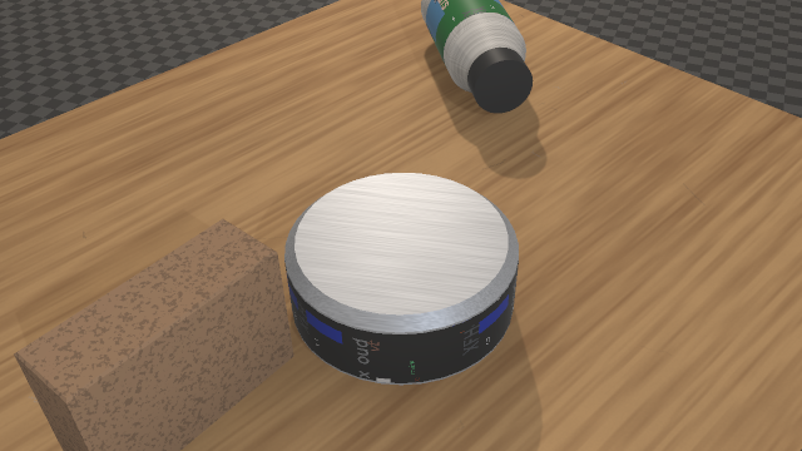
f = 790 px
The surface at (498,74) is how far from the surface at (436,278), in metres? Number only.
0.152
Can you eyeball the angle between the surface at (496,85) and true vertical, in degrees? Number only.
0
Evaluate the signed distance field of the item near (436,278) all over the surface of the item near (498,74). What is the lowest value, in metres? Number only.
0.086
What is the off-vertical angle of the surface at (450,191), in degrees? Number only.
90
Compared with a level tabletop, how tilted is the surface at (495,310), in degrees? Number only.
90
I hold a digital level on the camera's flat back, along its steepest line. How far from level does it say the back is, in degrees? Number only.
49
